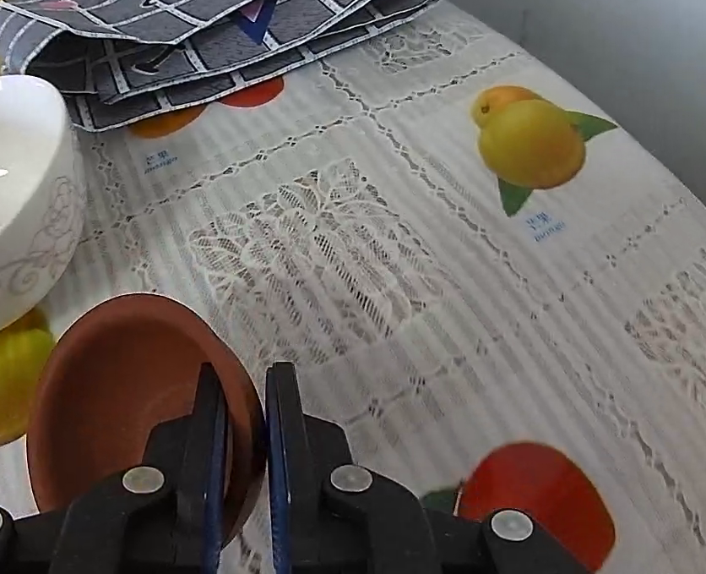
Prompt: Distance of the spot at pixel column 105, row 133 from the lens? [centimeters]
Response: Roughly 23.1 cm.

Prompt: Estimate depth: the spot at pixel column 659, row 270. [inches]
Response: I'd estimate 7.3 in.

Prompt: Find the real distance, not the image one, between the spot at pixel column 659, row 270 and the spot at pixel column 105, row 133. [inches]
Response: approx 10.3 in

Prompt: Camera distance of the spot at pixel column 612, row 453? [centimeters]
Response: It's roughly 15.0 cm from the lens.

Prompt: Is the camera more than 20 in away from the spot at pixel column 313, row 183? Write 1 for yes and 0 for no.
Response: 0

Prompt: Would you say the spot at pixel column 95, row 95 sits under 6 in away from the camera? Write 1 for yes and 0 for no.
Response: 0

